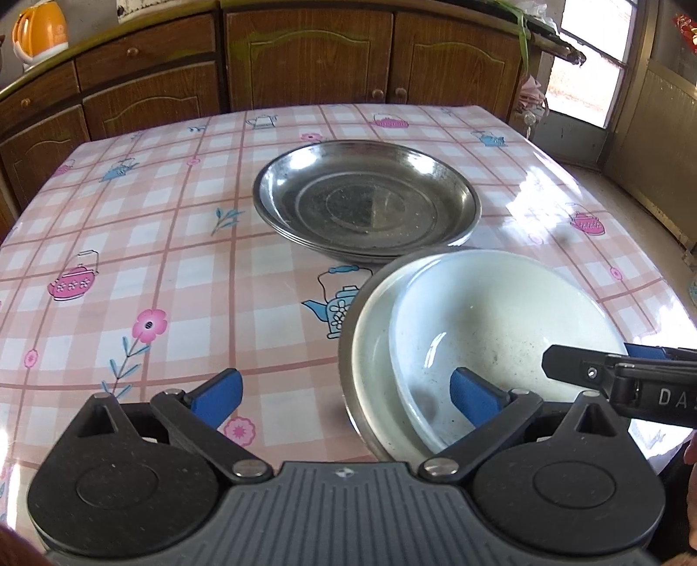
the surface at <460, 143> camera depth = 17.4 inches
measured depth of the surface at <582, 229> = 12.4 inches
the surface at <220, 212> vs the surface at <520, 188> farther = the surface at <520, 188>
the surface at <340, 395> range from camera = 7.3 inches
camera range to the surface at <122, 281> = 9.2 inches
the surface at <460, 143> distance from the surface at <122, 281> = 18.9 inches
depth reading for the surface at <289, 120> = 17.9 inches
